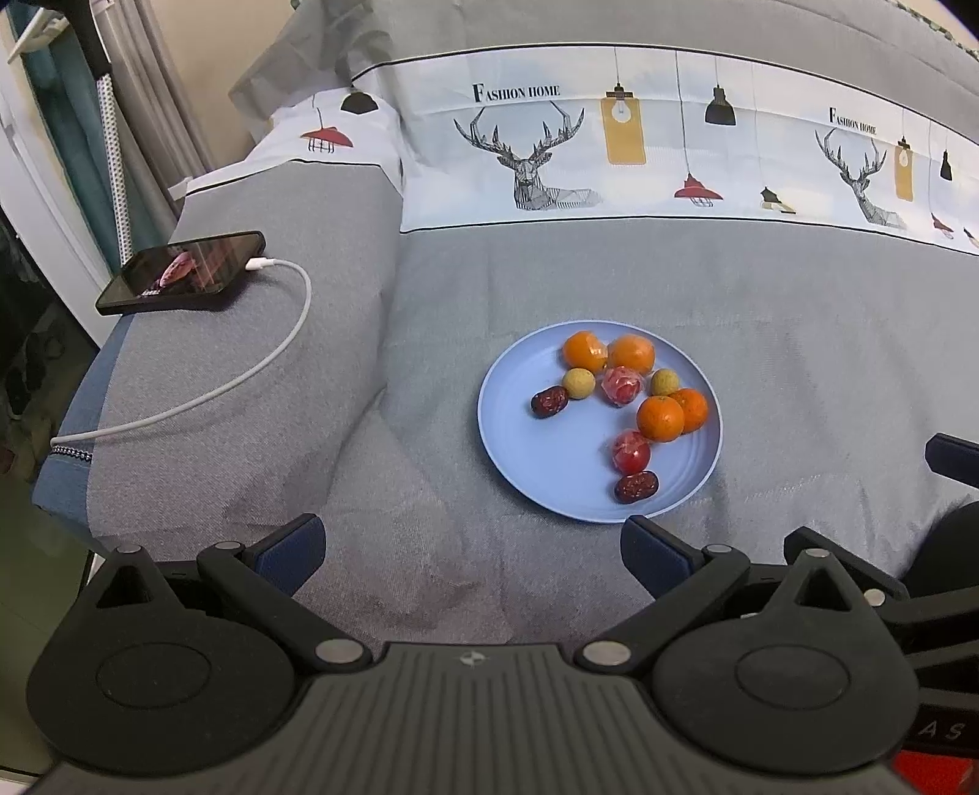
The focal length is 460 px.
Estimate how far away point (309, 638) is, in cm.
6.2
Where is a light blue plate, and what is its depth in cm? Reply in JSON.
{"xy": [555, 459], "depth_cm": 35.2}
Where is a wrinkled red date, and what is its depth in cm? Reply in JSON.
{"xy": [545, 404], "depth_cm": 36.5}
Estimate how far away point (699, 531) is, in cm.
30.4
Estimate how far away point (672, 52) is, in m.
0.48
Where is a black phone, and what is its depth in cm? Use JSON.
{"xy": [191, 274], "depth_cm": 28.4}
